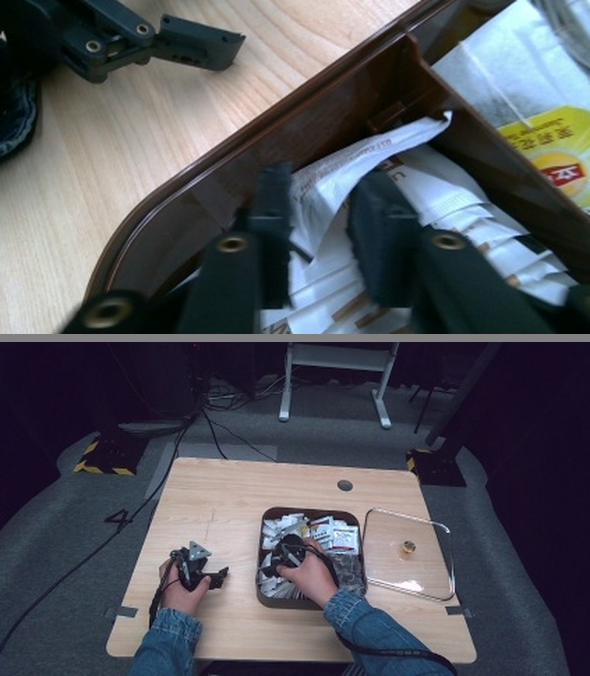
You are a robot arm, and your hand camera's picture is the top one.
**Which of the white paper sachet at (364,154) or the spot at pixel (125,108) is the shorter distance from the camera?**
The white paper sachet at (364,154).

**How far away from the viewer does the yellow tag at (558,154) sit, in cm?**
About 9.7 cm.

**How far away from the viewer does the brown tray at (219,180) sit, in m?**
About 0.101 m.

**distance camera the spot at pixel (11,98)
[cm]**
About 19.9 cm.

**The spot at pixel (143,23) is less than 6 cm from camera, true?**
No.

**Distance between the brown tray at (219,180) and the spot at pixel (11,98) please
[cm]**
About 18.4 cm.

